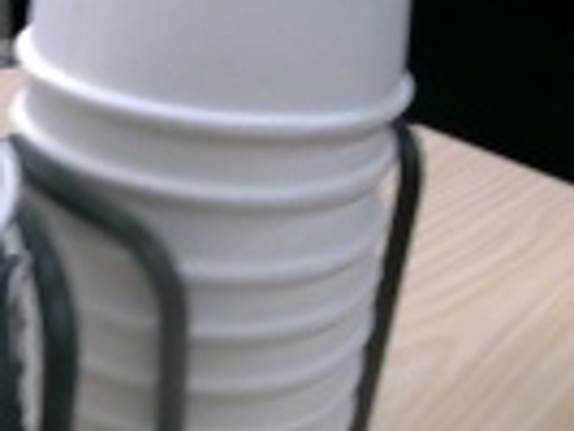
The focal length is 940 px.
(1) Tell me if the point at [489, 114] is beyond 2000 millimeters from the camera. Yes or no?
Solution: No.
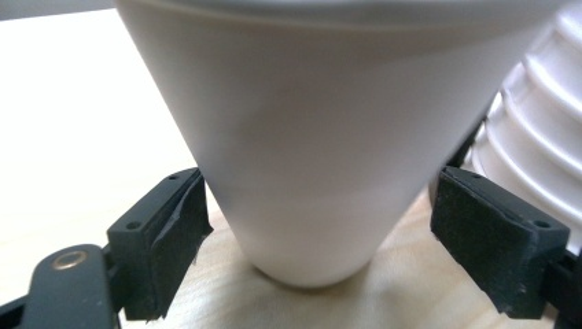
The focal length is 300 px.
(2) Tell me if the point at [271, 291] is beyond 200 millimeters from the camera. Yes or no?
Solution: No.
